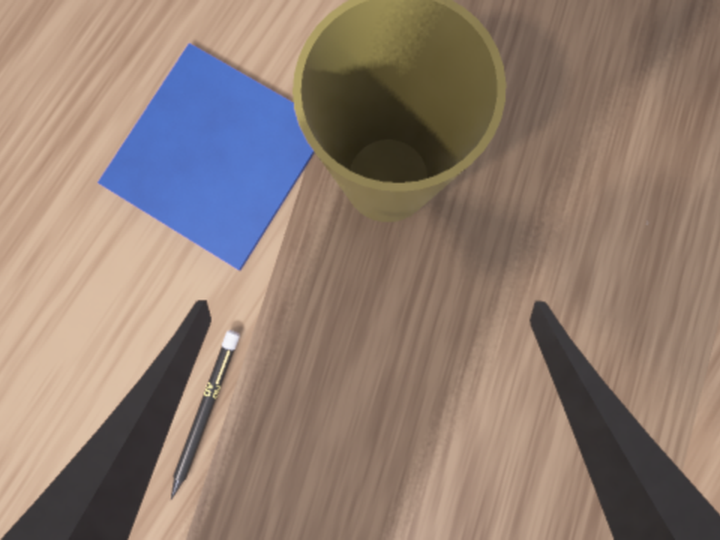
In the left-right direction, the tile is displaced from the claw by 10 centimetres to the left.
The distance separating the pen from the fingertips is 17 centimetres.
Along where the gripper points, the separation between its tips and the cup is 14 centimetres.
